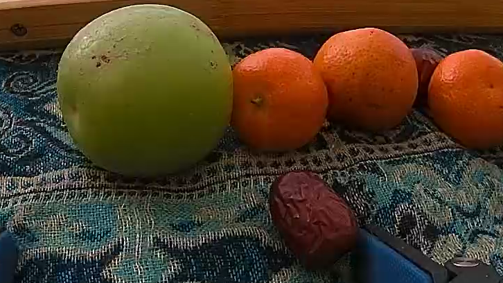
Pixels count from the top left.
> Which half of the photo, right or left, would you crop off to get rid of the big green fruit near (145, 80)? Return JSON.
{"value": "left"}
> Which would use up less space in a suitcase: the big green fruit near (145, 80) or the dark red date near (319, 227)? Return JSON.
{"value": "the dark red date"}
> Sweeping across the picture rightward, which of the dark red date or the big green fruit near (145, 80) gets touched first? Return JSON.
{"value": "the big green fruit"}
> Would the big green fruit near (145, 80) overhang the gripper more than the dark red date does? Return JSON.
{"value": "yes"}
